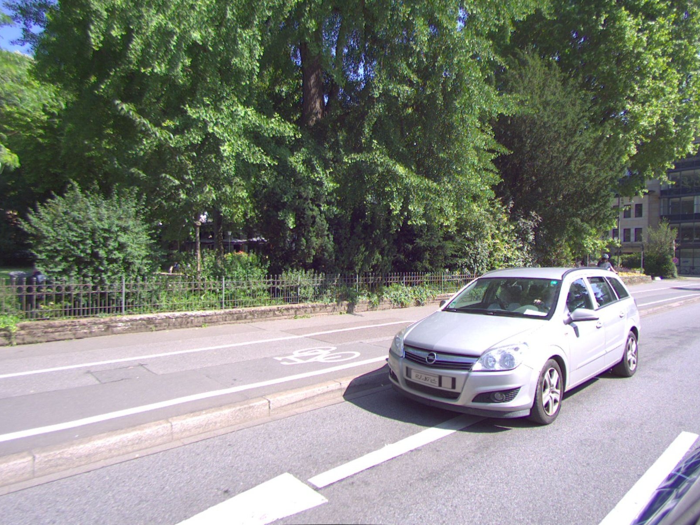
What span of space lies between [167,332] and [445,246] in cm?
988

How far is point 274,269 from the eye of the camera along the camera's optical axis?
471 inches

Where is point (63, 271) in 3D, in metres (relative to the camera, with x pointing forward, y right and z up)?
(7.69, -5.18, -0.16)

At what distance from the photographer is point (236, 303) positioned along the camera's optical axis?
978 centimetres

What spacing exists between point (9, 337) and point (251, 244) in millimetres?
6644

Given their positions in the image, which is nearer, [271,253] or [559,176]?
[271,253]

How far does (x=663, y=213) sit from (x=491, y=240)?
190ft

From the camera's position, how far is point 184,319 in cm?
852

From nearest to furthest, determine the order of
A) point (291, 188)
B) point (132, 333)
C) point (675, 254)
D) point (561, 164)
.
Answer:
point (132, 333)
point (291, 188)
point (561, 164)
point (675, 254)

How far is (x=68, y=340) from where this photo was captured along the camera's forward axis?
7101 millimetres

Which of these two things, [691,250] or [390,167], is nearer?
[390,167]

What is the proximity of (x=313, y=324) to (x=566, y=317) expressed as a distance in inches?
218

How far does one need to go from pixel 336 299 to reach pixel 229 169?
4116 millimetres

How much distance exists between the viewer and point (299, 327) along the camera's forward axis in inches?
351

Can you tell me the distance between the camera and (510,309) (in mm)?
5903

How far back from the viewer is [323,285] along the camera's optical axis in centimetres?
1123

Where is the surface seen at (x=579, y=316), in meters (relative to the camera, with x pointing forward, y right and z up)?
(4.77, 2.47, -0.56)

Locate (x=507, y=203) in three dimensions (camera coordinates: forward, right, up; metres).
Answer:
(20.19, 7.23, 2.61)

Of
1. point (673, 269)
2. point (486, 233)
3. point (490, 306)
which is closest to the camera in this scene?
point (490, 306)

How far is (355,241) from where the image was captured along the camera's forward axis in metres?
12.0

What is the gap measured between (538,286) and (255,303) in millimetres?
5891

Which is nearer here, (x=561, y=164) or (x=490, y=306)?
(x=490, y=306)

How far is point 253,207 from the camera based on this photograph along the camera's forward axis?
11.9 meters
